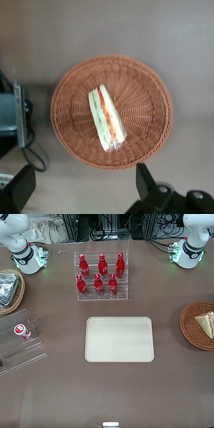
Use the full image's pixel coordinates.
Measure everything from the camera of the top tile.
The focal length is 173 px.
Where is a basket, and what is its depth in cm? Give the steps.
Pixel: (71, 85)
Opposite edges: (50, 112), (172, 112)
Size in pixels = 172 - 50 = 122 px
True size ~ 29.1 cm
Distance = focal length * true size / size in pixels = 173 * 29.1 / 122 = 41.3 cm
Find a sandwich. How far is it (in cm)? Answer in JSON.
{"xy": [107, 118], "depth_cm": 37.6}
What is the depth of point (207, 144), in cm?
47.9
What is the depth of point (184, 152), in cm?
49.1
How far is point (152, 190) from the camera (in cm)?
10.8
